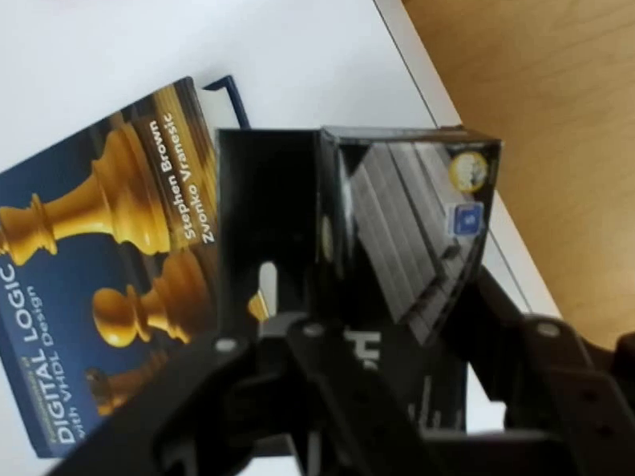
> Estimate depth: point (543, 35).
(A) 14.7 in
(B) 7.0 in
(A)
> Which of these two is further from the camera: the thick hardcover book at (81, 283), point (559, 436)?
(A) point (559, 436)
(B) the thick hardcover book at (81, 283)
(B)
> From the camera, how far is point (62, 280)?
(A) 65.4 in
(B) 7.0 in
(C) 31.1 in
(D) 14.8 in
(D)
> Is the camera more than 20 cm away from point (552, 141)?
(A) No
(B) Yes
(B)
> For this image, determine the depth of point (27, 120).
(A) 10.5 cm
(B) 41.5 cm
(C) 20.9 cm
(B)
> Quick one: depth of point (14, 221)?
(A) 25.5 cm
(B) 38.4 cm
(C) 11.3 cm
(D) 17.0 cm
(B)
